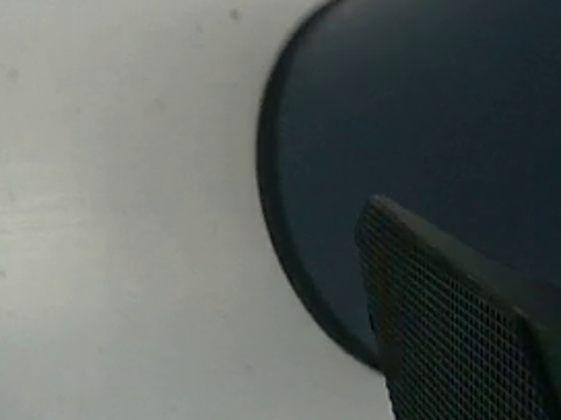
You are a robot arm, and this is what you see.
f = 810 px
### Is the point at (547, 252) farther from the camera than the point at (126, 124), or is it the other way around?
The point at (126, 124)

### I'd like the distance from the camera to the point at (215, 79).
16.3 inches

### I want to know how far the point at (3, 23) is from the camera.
13.9 inches

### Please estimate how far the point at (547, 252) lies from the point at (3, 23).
9.7 inches

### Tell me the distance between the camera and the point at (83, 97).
14.6 inches

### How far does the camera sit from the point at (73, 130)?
14.4 inches

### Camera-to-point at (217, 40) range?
16.4 inches

